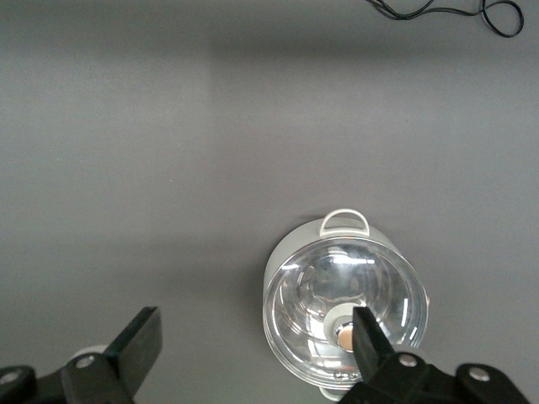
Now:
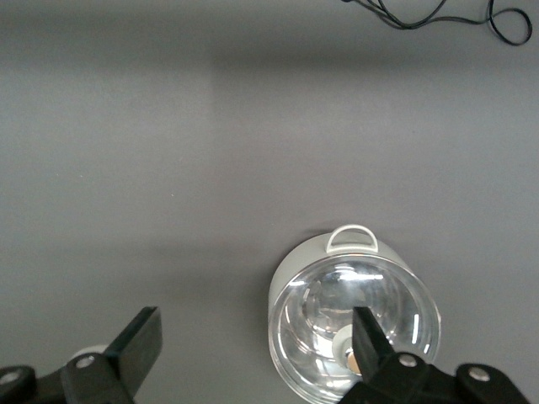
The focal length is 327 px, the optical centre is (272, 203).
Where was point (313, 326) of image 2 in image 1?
[307, 309]
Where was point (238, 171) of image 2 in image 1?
[235, 157]
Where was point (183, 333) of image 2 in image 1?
[180, 315]
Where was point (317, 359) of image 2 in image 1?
[310, 340]
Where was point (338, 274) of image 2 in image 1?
[332, 259]
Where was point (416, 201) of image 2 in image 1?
[408, 189]
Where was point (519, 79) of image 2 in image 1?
[510, 70]
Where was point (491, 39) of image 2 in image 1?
[483, 30]
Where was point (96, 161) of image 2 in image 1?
[96, 146]
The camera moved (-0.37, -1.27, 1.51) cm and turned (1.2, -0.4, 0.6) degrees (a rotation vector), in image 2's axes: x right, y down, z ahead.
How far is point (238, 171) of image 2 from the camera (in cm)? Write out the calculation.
In image 1: (235, 157)
Lens distortion: small
With the camera's turn undone = (235, 157) rotated by (-1.2, 0.4, -0.6) degrees = (237, 164)
Disparity in y = 164 − 171 = -7 px, too small to triangulate
Depth by eye ≈ 56.1 cm
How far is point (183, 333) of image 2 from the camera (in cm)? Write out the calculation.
In image 1: (180, 315)
Lens distortion: small
With the camera's turn undone = (180, 315) rotated by (-1.2, 0.4, -0.6) degrees = (183, 323)
Disparity in y = 323 − 333 = -10 px
Pixels from centre = 323 − 203 = 120 px
Depth = (focal length × move down − pixels from centre × move ahead) ÷ disparity = (327 × (-1.27) − 120 × 1.51) ÷ (-10) = (-415.29 − 181.2) ÷ (-10) = -596.49 ÷ (-10) = 59.6 cm
